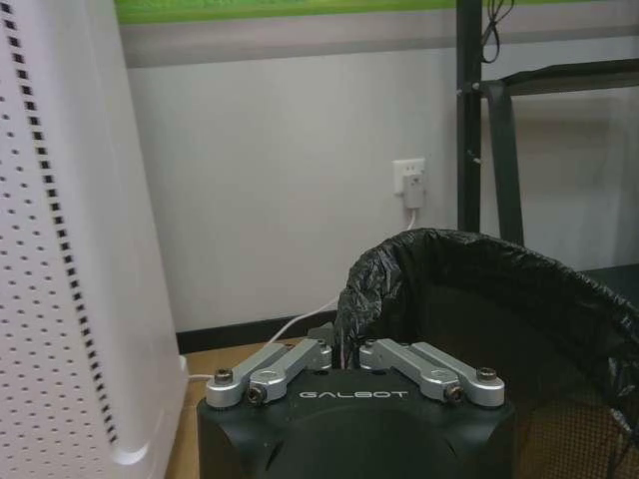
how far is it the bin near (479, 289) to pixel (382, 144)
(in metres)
0.755 m
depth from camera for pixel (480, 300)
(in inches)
10.7 in
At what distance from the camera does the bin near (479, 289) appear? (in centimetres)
27.0 cm
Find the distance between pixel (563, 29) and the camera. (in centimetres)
97.3 cm
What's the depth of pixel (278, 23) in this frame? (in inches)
34.2 in
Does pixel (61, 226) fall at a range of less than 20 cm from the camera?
no
